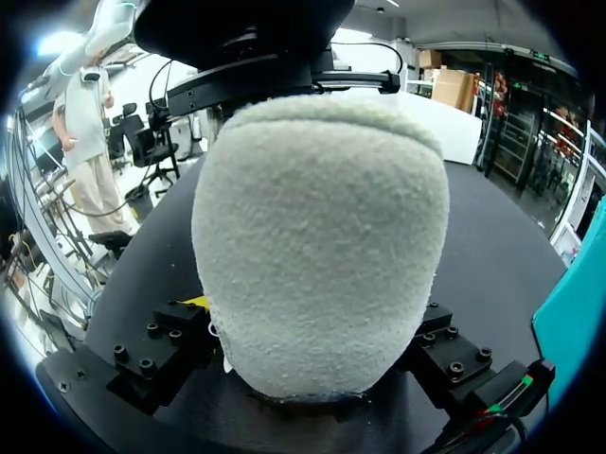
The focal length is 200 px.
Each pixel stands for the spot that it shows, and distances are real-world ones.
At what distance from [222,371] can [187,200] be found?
0.21 m

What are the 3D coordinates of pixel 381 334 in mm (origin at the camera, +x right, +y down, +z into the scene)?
(22, 32, 48)

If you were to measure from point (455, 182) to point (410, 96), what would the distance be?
0.642ft

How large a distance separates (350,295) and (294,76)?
10.6cm

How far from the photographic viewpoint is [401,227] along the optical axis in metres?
0.04

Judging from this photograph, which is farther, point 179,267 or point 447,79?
point 447,79

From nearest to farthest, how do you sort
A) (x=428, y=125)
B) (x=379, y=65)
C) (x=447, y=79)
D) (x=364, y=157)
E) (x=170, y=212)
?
(x=364, y=157) → (x=170, y=212) → (x=428, y=125) → (x=447, y=79) → (x=379, y=65)

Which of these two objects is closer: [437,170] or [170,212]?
[437,170]

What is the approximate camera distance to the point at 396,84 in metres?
0.09

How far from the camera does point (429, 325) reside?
0.202ft

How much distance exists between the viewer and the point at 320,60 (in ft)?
0.28

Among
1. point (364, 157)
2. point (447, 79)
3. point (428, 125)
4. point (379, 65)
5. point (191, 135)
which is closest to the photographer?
point (364, 157)

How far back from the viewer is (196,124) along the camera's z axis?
178.4 centimetres

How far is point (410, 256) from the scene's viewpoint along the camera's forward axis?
1.70 inches

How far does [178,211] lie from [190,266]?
3.95 inches

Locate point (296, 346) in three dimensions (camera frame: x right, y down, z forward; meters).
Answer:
(-0.002, 0.035, 0.049)

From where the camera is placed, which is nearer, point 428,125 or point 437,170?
point 437,170

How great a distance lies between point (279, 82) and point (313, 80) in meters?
0.02

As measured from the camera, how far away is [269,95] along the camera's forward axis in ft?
0.31

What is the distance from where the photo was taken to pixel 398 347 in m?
0.05

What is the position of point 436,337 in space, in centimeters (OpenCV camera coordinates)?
(5.2, 4.5, 5.7)

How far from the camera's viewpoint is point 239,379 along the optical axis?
81mm

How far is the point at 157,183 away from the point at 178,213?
243.6cm
